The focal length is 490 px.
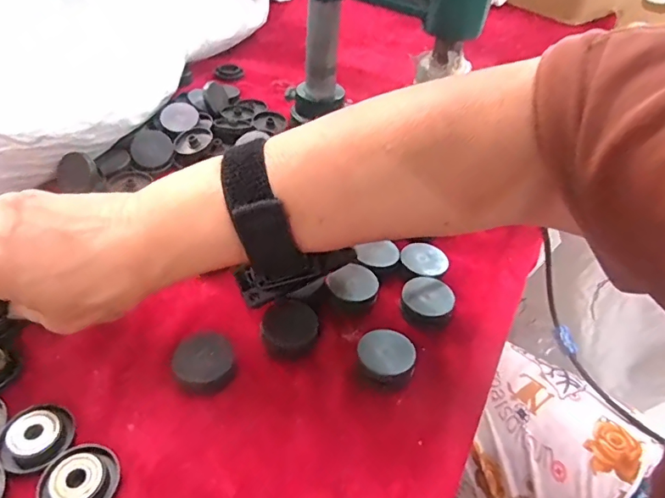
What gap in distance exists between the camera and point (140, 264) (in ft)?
0.722

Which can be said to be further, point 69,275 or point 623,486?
point 623,486

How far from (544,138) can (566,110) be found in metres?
0.012

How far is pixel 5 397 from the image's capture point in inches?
9.68

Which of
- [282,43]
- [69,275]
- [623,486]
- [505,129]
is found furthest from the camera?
[282,43]

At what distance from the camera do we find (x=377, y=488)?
0.231 metres

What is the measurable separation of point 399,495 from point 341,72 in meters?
0.481

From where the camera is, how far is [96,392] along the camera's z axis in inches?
10.04

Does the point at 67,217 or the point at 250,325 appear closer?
the point at 67,217

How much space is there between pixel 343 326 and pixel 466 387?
7.9 cm

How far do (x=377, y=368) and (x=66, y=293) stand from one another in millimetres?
156

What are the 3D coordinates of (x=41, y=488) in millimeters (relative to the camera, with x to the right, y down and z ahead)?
(-127, 105, 213)

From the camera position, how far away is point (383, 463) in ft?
0.785

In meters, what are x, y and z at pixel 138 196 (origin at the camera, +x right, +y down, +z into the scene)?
(-0.095, -0.026, 0.239)

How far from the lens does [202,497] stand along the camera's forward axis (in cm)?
22.2

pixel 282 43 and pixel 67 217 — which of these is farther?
pixel 282 43

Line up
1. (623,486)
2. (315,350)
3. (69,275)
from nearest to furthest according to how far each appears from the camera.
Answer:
(69,275), (315,350), (623,486)

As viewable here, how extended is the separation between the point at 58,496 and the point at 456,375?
0.677ft

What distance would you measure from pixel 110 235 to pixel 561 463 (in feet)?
1.245

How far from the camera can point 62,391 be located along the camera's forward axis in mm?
253

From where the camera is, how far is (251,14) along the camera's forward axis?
0.613 meters

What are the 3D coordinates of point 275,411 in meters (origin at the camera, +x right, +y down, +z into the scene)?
(-0.030, 0.086, 0.258)

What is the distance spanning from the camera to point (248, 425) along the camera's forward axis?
252mm
